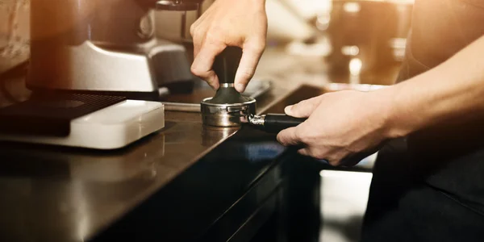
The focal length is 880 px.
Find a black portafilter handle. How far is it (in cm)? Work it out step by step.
Location: (280, 122)
Endpoints: (264, 123), (306, 118)
Size in pixels = √((306 - 264)² + (123 - 118)²) = 42 px
Physical size ≈ 5.4 cm
Distance = focal length · physical size / size in pixels = 880 · 5.4 / 42 = 113.1 cm
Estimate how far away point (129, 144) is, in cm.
103.8
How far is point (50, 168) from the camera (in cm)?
95.5
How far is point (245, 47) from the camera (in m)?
1.154
